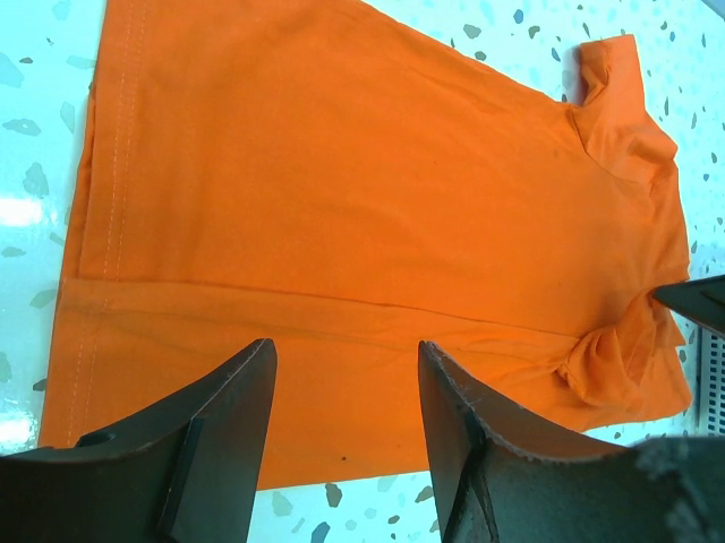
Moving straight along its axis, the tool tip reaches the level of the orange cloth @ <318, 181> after sixteen centimetres.
